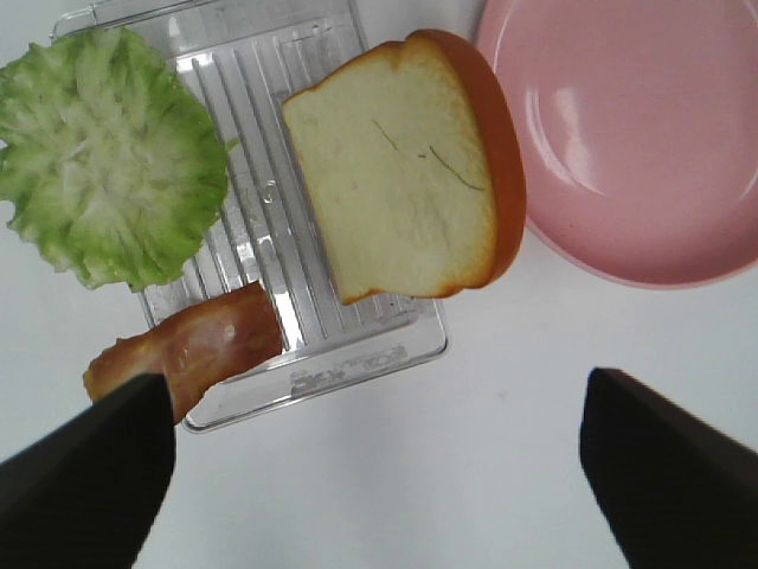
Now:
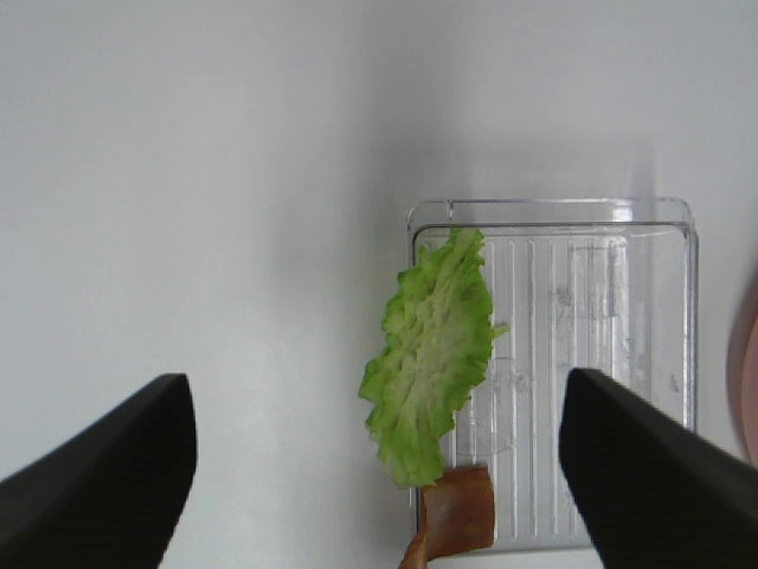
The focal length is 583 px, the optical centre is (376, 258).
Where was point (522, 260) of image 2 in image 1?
[233, 70]
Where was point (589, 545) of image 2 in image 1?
[383, 329]
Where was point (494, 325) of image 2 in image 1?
[225, 143]
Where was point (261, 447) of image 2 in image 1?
[30, 322]
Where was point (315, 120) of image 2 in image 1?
out of view
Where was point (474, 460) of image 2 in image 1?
[246, 279]
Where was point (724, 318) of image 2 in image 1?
hidden
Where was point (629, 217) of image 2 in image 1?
out of view
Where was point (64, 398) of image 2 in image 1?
out of view
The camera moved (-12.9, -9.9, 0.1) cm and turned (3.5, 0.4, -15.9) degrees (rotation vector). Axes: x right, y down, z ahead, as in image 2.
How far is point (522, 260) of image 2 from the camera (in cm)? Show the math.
In image 1: (233, 70)
Lens distortion: small
Corrected for the turn = (233, 70) rotated by (-3.5, -0.4, 15.9) degrees = (283, 76)
Shift in x = 283 - 522 = -239 px
Pixels from centre = 283 - 376 = -93 px
Depth = (focal length · move right - pixels from centre · move ahead) / shift = (583 · (-12.9) - (-93) · 0.1) / (-239) = (-7520.7 - (-9.3)) / (-239) = -7511.4 / (-239) = 31.4 cm
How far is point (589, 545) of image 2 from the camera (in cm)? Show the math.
In image 1: (383, 329)
Lens distortion: small
Corrected for the turn = (383, 329) rotated by (-3.5, -0.4, 15.9) degrees = (354, 364)
Shift in x = 354 - 589 = -235 px
Pixels from centre = 354 - 376 = -22 px
Depth = (focal length · move right - pixels from centre · move ahead) / shift = (583 · (-12.9) - (-22) · 0.1) / (-235) = (-7520.7 - (-2.2)) / (-235) = -7518.5 / (-235) = 32.0 cm
